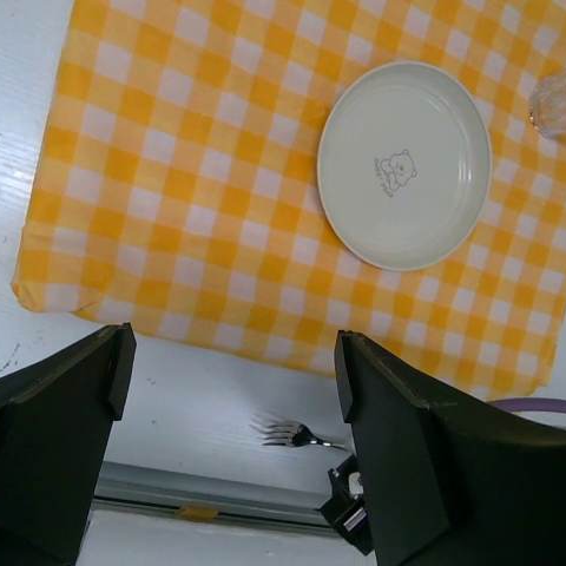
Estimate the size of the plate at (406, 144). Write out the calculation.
Physical size ≈ 19.8 cm
Opposite edges: (376, 264), (432, 66)
Apparent size = √((432 - 376)² + (264 - 66)²) = 206 px
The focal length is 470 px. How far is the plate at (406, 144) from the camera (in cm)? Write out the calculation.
Depth = focal length · physical size / apparent size = 470 · 19.8 / 206 = 45.2 cm
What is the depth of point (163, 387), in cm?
43.1
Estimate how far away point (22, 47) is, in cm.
35.7
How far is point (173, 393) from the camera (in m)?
0.435
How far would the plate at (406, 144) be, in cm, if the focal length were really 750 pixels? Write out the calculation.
Depth = focal length · physical size / apparent size = 750 · 19.8 / 206 = 72.1 cm
